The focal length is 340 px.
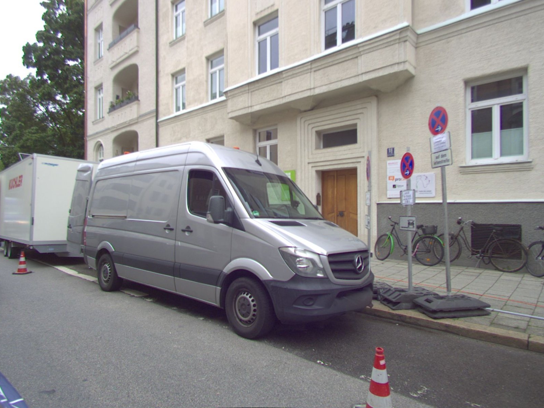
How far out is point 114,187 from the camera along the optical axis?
6.30 metres

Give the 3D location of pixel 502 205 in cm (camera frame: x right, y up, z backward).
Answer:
(509, -4, -775)

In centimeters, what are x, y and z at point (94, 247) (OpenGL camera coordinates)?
(-352, -83, -657)

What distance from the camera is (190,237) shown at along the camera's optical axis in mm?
4586

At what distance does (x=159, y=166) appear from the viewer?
5487 millimetres

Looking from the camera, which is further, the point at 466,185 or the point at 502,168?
the point at 466,185

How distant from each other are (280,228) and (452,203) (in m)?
6.12

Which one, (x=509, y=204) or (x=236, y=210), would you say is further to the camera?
(x=509, y=204)

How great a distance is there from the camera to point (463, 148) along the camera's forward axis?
830 centimetres

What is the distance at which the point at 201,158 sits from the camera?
474 centimetres

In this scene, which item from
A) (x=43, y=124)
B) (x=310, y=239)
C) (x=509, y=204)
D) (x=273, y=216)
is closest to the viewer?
(x=310, y=239)

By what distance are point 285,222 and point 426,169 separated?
20.6 ft

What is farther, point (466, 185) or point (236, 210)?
point (466, 185)

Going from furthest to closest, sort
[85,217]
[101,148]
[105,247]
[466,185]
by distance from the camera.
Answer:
[101,148] → [466,185] → [85,217] → [105,247]

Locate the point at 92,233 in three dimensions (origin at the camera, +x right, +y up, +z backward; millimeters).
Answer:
(-3597, -580, -6634)

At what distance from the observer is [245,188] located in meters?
4.29

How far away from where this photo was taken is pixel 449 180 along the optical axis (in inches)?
333

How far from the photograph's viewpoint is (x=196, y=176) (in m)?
4.92

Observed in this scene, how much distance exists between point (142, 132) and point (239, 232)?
54.2 ft

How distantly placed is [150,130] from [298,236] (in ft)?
53.5

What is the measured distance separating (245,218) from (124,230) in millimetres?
2931

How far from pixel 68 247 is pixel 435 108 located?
765cm

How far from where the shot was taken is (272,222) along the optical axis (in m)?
3.95
